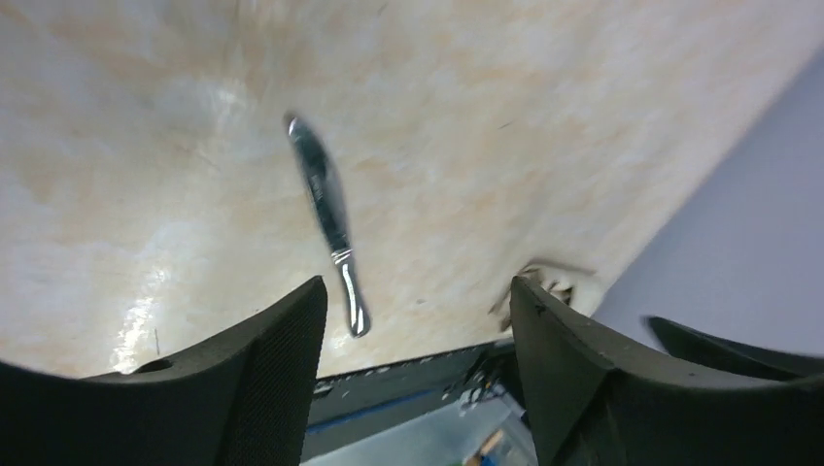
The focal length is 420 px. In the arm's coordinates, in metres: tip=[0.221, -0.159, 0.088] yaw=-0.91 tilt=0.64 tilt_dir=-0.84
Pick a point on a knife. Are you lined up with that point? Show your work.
Knife: at (316, 164)
Where the gripper would land if lowered vertically: (312, 168)
Gap right in the picture ≈ 0.002 m
Gap up in the picture ≈ 0.001 m
Picture right, in the arm's axes = (cos(yaw), sin(yaw)) = (cos(-0.91), sin(-0.91)) = (0.614, -0.790)
Picture up, in the arm's axes = (-sin(yaw), cos(yaw)) = (0.790, 0.614)
Move = gap right × picture right + gap up × picture up = 0.002 × (0.614, -0.790) + 0.001 × (0.790, 0.614) = (0.002, -0.001) m
Target = tip + move = (0.221, -0.159) + (0.002, -0.001) = (0.223, -0.160) m
Distance to move = √(0.002² + (-0.001)²) = 0.002 m
Lined up (within 0.02 m)? 0.002 < 0.02, so yes
